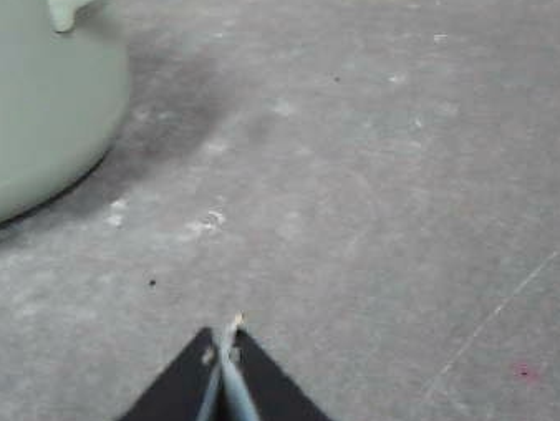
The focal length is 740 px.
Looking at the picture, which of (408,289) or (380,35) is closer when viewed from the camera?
(408,289)

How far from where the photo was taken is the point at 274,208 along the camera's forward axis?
386 mm

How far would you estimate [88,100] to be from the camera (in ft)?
1.18

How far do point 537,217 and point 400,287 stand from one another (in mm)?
90

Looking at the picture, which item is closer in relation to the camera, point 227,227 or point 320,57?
point 227,227

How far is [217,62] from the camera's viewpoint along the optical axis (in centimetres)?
54.4

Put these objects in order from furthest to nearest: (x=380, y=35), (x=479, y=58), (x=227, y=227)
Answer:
1. (x=380, y=35)
2. (x=479, y=58)
3. (x=227, y=227)

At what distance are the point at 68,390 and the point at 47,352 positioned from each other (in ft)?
0.08

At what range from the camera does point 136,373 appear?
29.0 cm

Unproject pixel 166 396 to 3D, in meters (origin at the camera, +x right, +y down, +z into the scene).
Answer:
(-0.015, 0.025, 0.100)

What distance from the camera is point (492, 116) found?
0.47 metres

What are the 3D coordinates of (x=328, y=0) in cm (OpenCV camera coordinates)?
(4.2, -18.1, 64.6)

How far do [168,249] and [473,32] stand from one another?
33.8cm

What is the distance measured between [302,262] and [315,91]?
0.601 feet

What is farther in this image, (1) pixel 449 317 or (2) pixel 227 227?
(2) pixel 227 227

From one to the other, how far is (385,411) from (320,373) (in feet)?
0.09

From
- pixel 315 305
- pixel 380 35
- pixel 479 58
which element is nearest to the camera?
pixel 315 305

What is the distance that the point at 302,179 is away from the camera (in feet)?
1.34

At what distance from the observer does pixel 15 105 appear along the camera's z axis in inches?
12.75

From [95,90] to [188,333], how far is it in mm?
135

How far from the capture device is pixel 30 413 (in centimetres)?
27.3

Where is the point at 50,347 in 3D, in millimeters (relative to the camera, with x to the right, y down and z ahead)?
(-94, 56, 301)

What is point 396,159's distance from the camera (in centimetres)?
42.5
